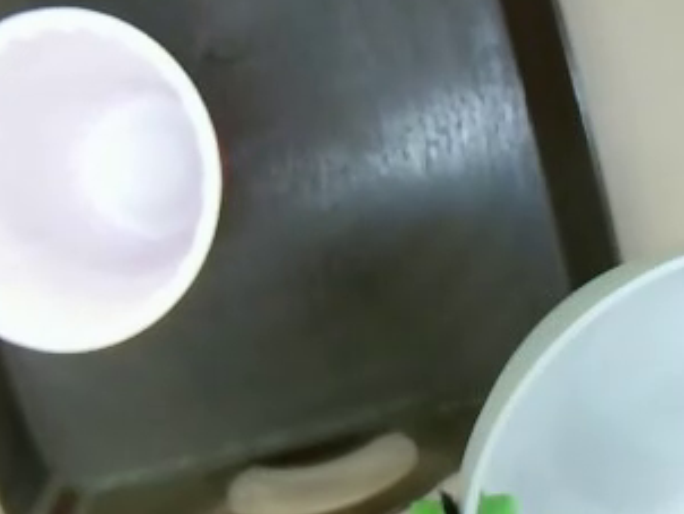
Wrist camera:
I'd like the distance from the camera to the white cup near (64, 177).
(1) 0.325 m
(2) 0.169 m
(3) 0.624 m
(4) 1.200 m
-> 1
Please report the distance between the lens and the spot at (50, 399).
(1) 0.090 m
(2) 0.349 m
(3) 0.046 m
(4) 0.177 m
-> 2
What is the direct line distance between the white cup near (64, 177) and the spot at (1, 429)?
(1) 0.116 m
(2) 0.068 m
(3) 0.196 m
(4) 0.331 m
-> 1
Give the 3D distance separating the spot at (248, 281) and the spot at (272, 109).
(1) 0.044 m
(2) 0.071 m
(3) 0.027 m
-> 2
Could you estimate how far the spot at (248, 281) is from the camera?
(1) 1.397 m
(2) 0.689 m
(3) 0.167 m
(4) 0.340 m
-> 4
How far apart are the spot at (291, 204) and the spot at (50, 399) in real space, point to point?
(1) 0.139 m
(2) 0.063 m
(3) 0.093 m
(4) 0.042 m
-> 1
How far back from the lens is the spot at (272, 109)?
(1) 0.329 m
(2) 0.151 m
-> 1
